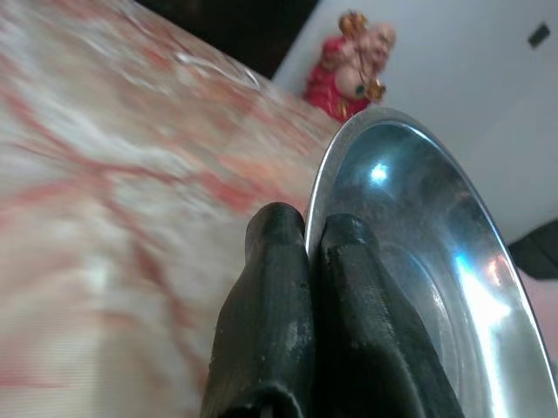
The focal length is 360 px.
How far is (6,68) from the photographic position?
0.28 metres

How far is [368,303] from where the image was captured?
6.3 centimetres

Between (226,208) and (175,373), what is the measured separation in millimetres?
156

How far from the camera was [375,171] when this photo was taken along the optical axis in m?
0.17

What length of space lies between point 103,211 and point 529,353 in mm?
271

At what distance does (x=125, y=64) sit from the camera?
41.2 centimetres

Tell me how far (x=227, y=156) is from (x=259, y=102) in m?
0.25

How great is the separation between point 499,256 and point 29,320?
25.5 cm

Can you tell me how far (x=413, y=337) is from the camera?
6.0 cm

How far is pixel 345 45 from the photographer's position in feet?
3.74

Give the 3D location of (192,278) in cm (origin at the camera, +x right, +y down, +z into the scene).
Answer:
(-5.9, 4.7, 23.3)

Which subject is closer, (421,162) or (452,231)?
(421,162)

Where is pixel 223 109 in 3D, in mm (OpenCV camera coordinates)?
(-80, -135, 487)

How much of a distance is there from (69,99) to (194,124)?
131 millimetres

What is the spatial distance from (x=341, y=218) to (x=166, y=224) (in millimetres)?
187

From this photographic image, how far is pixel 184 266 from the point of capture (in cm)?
23.5

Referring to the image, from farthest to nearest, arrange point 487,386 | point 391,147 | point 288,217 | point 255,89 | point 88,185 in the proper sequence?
1. point 255,89
2. point 88,185
3. point 487,386
4. point 391,147
5. point 288,217

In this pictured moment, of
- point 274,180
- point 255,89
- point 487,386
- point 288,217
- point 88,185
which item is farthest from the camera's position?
point 255,89

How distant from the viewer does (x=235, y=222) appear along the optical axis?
30.6 centimetres

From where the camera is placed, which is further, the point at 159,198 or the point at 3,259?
the point at 159,198

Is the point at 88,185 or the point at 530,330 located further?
the point at 88,185

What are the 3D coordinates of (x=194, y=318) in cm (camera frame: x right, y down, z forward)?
(-5.2, 6.6, 21.1)

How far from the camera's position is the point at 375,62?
123.3 cm
